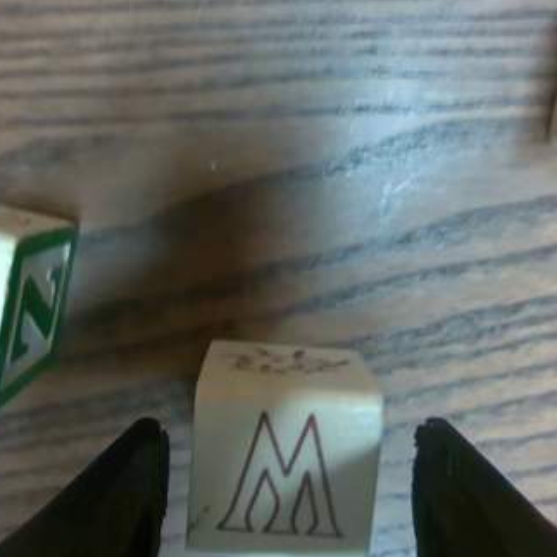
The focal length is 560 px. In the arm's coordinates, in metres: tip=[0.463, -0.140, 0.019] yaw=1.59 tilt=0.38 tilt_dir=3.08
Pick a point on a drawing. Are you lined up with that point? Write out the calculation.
Drawing: at (264, 457)
Spot straight below the gripper: (277, 449)
Error right in the image ≈ -0.003 m
Error up in the image ≈ 0.002 m
Image right, in the arm's axes = (cos(yaw), sin(yaw)) = (cos(1.59), sin(1.59)) = (-0.019, 1.000)
Image up, in the arm's axes = (-sin(yaw), cos(yaw)) = (-1.000, -0.019)
Move = error right × image right + error up × image up = -0.003 × (-0.019, 1.000) + 0.002 × (-1.000, -0.019) = (-0.002, -0.003) m
Target = tip + move = (0.463, -0.140) + (-0.002, -0.003) = (0.461, -0.143) m
Distance to move = √((-0.002)² + (-0.003)²) = 0.004 m
Lined up (within 0.02 m)? 0.004 < 0.02, so yes
